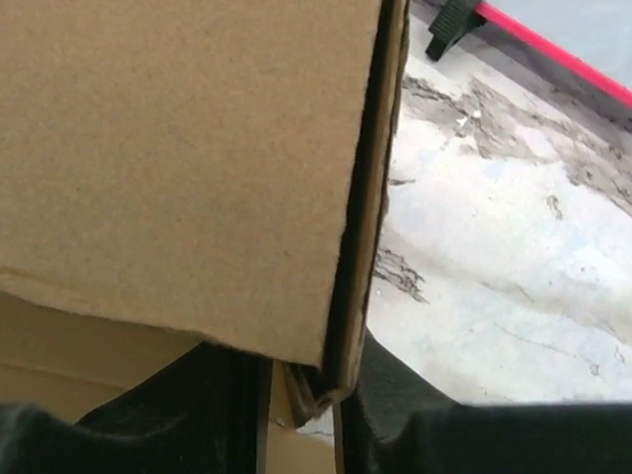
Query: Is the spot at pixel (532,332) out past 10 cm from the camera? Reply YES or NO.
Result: YES
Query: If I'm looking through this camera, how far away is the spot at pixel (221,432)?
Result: 7.8 cm
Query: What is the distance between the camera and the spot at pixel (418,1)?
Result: 30.3 cm
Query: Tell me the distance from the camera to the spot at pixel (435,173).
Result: 26.7 cm
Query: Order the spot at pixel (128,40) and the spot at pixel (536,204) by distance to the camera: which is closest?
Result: The spot at pixel (128,40)
